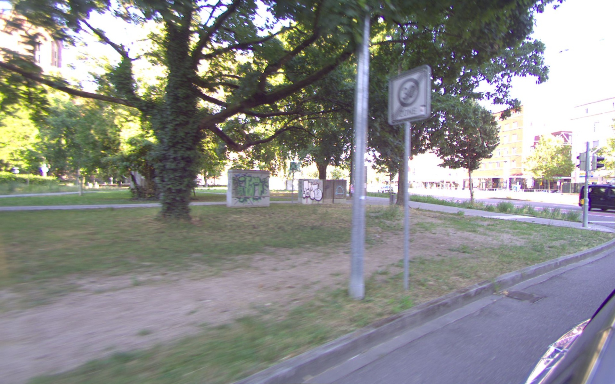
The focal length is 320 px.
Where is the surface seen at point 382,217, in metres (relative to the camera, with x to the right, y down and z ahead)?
(2.92, 1.01, 11.67)

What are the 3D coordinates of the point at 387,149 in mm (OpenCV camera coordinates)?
(2419, -1075, 9127)

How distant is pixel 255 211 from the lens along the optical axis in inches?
486

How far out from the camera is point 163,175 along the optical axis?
28.4ft

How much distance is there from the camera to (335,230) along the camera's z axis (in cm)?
888

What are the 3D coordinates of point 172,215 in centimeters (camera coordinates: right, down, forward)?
(-352, 72, 857)

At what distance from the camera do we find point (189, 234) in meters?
7.34

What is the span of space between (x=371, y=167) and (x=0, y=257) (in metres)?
21.1

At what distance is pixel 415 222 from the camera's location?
11.1 m

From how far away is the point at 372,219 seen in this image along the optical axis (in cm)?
1109

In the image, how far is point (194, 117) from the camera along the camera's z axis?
8.52 meters

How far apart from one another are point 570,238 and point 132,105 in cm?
1286

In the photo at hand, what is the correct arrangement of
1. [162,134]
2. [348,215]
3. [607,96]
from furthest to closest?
[607,96], [348,215], [162,134]

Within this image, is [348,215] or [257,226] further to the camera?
[348,215]

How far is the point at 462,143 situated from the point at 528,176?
6700cm

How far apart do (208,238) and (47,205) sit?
33.6 ft

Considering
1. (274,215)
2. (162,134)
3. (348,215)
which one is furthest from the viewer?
(348,215)

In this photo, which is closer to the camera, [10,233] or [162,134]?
[10,233]

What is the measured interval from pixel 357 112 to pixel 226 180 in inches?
435

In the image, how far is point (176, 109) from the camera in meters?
8.39

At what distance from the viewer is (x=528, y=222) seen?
12435 mm

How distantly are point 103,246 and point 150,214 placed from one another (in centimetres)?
278
